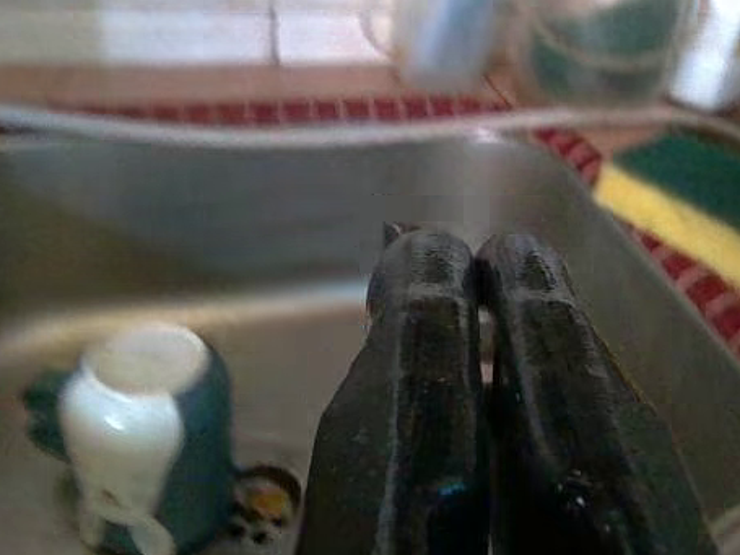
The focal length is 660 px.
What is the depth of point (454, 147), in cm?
41.7
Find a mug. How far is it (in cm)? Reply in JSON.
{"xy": [139, 420], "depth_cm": 29.3}
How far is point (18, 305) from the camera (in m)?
0.391
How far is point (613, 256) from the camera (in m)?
0.353
